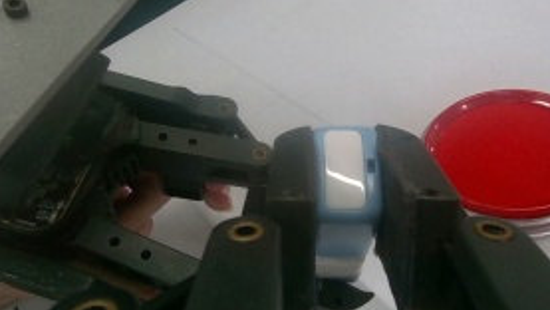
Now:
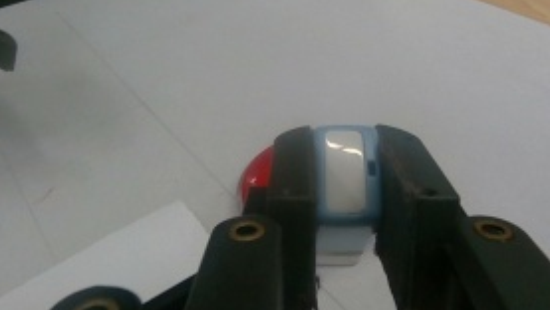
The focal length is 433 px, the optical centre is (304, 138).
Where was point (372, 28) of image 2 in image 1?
out of view
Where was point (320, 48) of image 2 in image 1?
[456, 3]
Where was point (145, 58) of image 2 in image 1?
[271, 52]
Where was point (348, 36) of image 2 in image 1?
out of view
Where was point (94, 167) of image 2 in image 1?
hidden
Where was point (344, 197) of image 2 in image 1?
moved
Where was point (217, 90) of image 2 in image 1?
[355, 68]
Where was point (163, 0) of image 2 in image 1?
out of view
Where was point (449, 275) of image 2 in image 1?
on the gripper
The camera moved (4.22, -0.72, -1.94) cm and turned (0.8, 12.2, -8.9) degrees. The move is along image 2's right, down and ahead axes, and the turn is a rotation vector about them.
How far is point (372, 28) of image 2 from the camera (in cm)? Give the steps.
Match in image 1: out of view, so can't triangulate
Estimated depth ≈ 37.0 cm
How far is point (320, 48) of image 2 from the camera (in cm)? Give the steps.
Match in image 1: (456, 3)
Lens distortion: small
Corrected for the turn = (456, 3) rotated by (-0.8, -12.2, 8.9) degrees = (375, 33)
Disparity in x = 375 − 320 = 55 px
Pixels from centre = 375 − 304 = 71 px
Depth = (focal length × move right − pixels from centre × move ahead) / disparity = (433 × 4.22 − 71 × (-1.94)) / 55 = (1827.26 − (-137.74)) / 55 = 1965 / 55 = 35.7 cm
